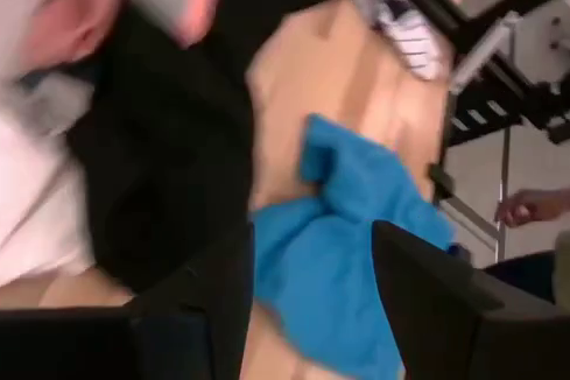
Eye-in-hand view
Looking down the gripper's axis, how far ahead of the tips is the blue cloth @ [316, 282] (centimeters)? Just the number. 22.2
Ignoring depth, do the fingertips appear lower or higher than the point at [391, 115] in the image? lower
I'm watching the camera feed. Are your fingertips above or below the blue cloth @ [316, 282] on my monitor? above
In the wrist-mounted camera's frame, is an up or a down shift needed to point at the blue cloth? down
